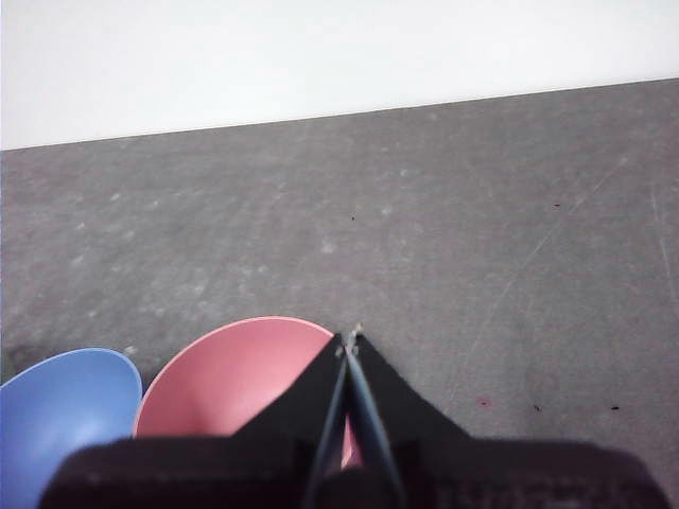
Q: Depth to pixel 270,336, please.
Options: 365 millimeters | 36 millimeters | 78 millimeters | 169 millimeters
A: 365 millimeters
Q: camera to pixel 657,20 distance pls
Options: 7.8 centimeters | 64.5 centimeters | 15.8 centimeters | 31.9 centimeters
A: 64.5 centimeters
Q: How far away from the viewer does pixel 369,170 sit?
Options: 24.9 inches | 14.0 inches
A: 24.9 inches
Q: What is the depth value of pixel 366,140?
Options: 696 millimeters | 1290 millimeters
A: 696 millimeters
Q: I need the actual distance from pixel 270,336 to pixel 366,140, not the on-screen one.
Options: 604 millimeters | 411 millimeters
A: 411 millimeters
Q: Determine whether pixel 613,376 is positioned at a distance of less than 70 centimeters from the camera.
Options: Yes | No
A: Yes
